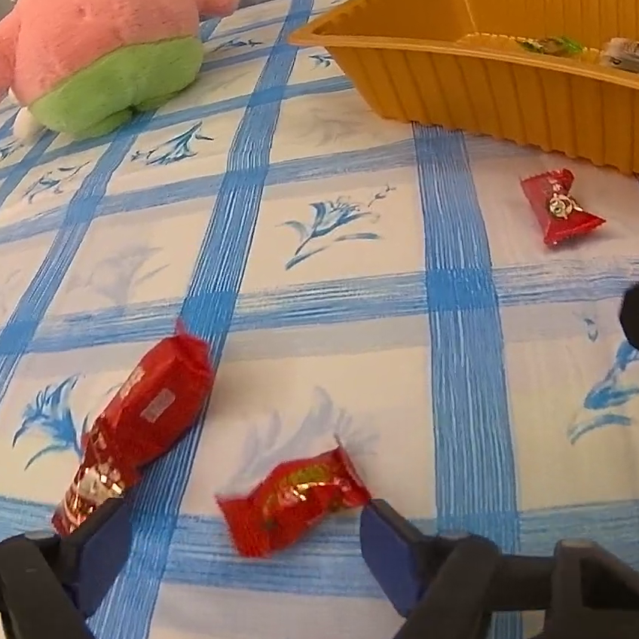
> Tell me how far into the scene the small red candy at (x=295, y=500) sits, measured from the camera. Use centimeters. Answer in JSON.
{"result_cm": 17}
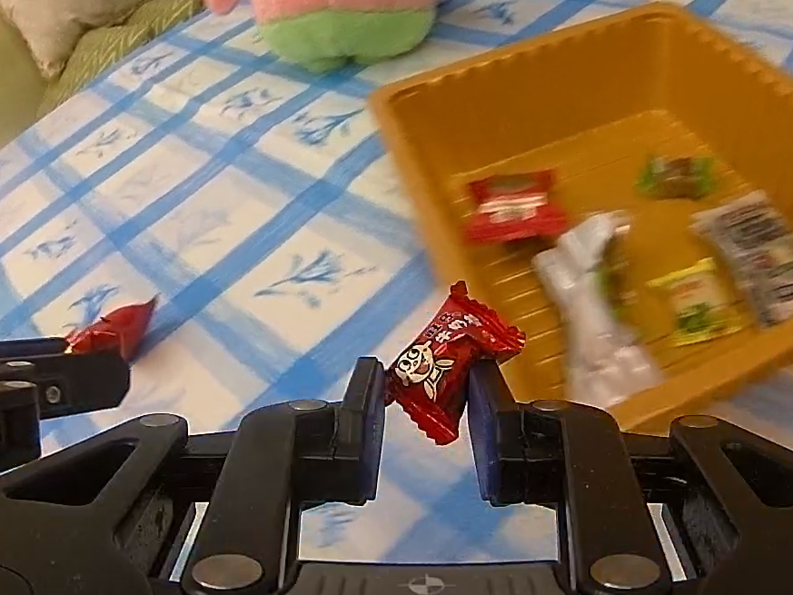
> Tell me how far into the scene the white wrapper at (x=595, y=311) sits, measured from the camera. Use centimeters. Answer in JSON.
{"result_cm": 29}
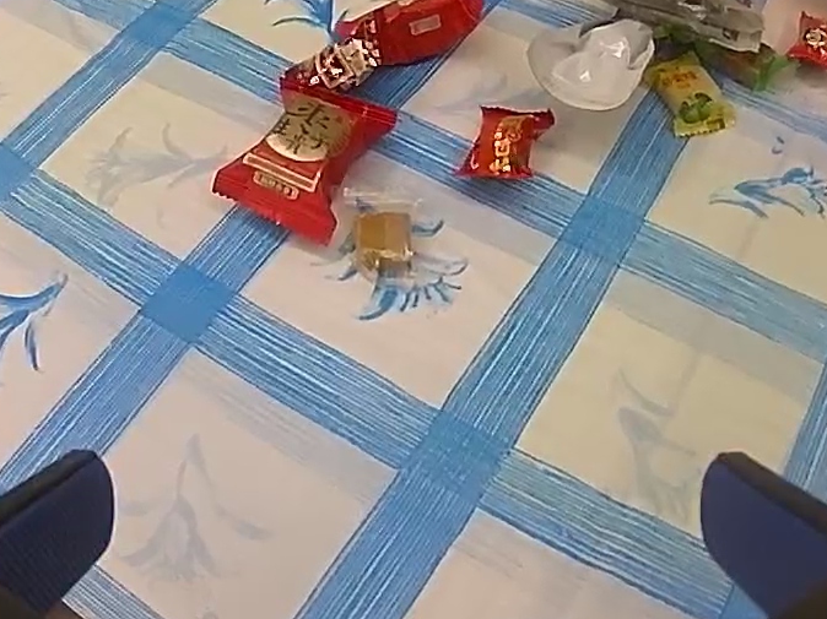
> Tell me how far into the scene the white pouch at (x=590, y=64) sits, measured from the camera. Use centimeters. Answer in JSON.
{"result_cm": 37}
